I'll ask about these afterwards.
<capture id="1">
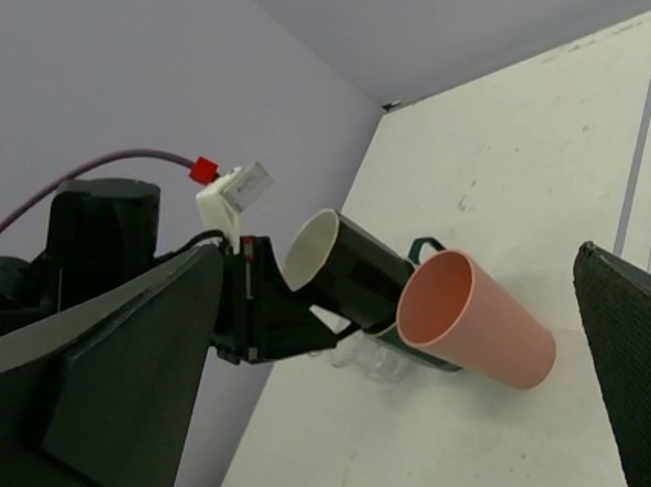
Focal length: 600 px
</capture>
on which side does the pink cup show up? right
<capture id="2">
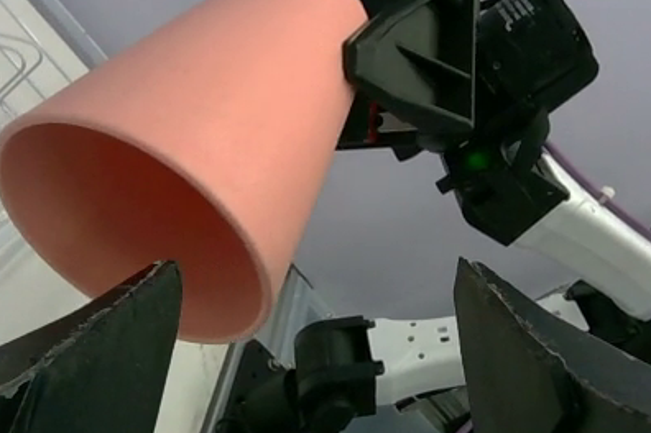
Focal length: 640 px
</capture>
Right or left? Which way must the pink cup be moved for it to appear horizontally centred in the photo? right
